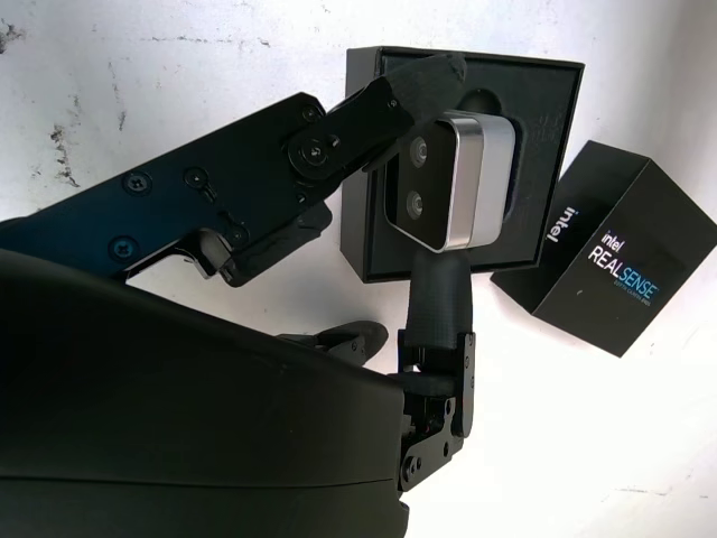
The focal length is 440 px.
- shallower of the lid seen at (x=611, y=258) and the surface at (x=306, y=48): surface at (x=306, y=48)
- dist the surface at (x=49, y=242) to the lid seen at (x=611, y=258) (cm): 22.8
- camera-nearest of the surface at (x=537, y=206) and the surface at (x=678, y=122): surface at (x=537, y=206)
- farther from lens, the surface at (x=512, y=411) or the surface at (x=568, y=193): surface at (x=512, y=411)
- the surface at (x=49, y=242) depth (from camera) (cm): 6.1
- the surface at (x=654, y=243) depth (from camera) (cm): 22.3
